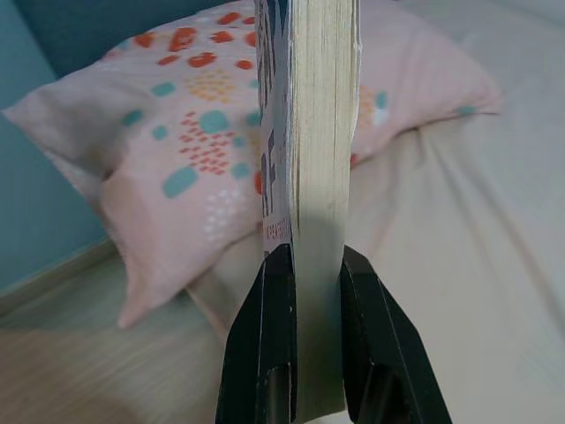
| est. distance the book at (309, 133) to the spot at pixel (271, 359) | 2 inches |
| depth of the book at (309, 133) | 3 inches |
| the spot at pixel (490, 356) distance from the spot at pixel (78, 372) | 34 inches |
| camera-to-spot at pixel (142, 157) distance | 15 inches |
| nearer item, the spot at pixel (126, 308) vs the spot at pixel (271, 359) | The spot at pixel (271, 359) |
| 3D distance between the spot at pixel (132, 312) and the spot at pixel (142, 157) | 7 inches |
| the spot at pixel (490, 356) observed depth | 14 inches |
